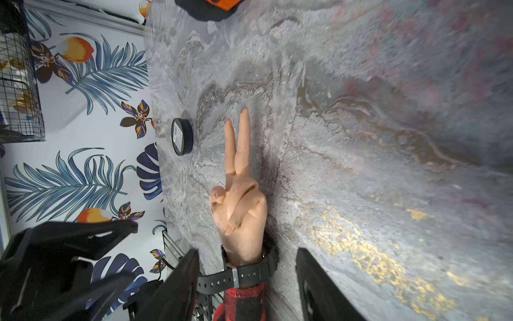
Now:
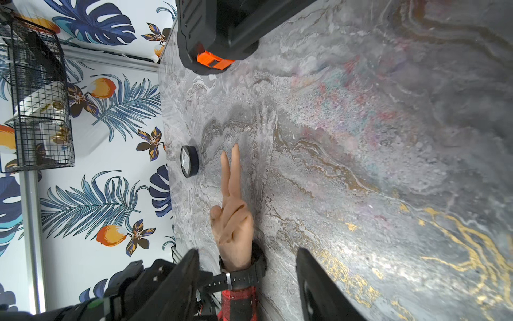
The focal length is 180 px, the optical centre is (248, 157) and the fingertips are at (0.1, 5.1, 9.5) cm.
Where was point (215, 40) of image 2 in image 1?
out of view
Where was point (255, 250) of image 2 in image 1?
[265, 240]
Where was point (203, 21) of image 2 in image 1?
out of view
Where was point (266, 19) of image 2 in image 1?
out of view
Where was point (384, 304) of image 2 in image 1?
[463, 318]
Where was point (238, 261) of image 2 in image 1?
[247, 254]
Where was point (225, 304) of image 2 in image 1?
[229, 303]
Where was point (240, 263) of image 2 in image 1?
[249, 255]
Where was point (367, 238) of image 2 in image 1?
[444, 231]
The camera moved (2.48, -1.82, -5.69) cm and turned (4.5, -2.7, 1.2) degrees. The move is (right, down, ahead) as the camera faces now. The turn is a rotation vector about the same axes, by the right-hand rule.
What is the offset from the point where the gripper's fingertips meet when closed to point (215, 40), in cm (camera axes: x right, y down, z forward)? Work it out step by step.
Match in image 1: out of view, so can't triangulate
Depth: about 21.2 cm
Right of the camera: about -3.9 cm
Down from the camera: about -12.8 cm
From the fingertips = (right, down, depth) - fingertips = (-3.9, -12.8, 21.2) - (0.1, 5.1, 9.5) = (-4.0, -17.9, 11.7) cm
If I closed now, would that point be between the fingertips? no
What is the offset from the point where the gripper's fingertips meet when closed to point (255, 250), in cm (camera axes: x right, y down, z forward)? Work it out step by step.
Match in image 1: (265, 240)
Lens distortion: small
Corrected for the turn = (265, 240) rotated by (-4.5, 2.7, -1.2) degrees = (276, 258)
Parallax in x = 276 - 255 = 21 px
Pixels from centre = 276 - 248 = 28 px
Depth = (focal length * move right - pixels from centre * move ahead) / parallax = (180 * 2.48 - 28 * (-5.69)) / 21 = (446.4 - (-159.32)) / 21 = 605.72 / 21 = 28.8 cm
Right of the camera: about 1.1 cm
Down from the camera: about 14.0 cm
From the fingertips = (right, down, depth) - fingertips = (1.1, 14.0, 28.8) - (0.1, 5.1, 9.5) = (1.0, 8.9, 19.3) cm
If I closed now, would that point be between the fingertips? no
